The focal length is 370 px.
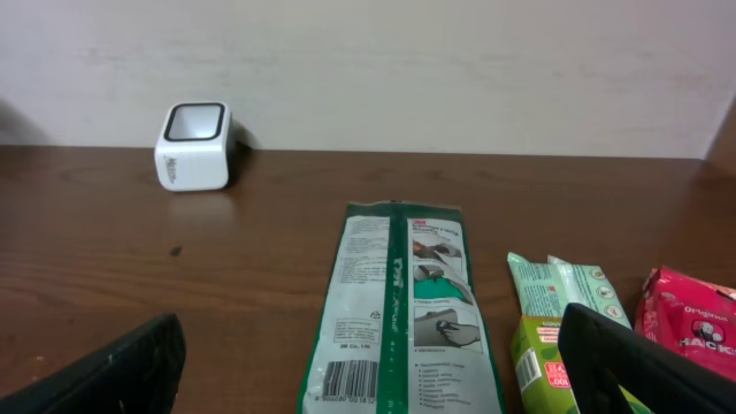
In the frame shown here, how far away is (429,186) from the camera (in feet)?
1.708

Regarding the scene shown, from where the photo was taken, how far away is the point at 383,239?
38.3cm

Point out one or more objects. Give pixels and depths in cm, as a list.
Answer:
- packet (401, 305): 30.6 cm
- scanner (197, 146): 47.4 cm

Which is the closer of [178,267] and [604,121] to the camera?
[178,267]

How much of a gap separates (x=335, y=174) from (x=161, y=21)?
1.076 ft

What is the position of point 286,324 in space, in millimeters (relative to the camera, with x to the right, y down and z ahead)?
(-64, 99, 310)

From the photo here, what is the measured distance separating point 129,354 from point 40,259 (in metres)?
0.414

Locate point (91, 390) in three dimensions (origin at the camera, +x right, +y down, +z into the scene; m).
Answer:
(-0.047, 0.032, 0.064)

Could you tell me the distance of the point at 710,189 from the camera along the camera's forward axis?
534mm

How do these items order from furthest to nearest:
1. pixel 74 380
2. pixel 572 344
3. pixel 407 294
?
pixel 407 294, pixel 572 344, pixel 74 380

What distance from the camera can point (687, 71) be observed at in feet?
1.815

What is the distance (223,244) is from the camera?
1.316 ft

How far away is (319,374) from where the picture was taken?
0.843ft

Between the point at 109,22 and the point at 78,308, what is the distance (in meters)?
0.425

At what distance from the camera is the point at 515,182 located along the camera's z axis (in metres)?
0.540

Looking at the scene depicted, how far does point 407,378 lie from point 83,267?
332mm

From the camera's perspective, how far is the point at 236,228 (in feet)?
1.401
